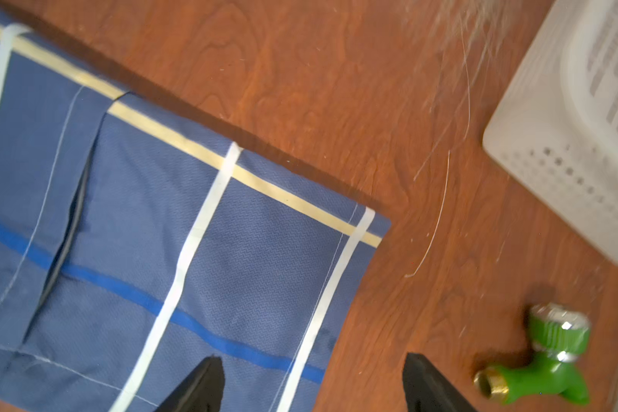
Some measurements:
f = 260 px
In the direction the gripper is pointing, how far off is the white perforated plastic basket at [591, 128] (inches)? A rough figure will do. 4 inches
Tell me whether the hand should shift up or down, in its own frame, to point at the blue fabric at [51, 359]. down
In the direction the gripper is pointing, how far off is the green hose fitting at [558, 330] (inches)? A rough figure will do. 4 inches
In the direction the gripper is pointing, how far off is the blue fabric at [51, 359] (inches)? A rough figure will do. 2 inches
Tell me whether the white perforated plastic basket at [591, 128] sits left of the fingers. no
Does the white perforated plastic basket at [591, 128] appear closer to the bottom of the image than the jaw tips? no
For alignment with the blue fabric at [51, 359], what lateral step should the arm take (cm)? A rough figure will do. left: 18 centimetres
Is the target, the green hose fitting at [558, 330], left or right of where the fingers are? right
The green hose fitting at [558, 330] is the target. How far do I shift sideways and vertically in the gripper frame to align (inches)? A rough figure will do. right: 8 inches, down: 3 inches
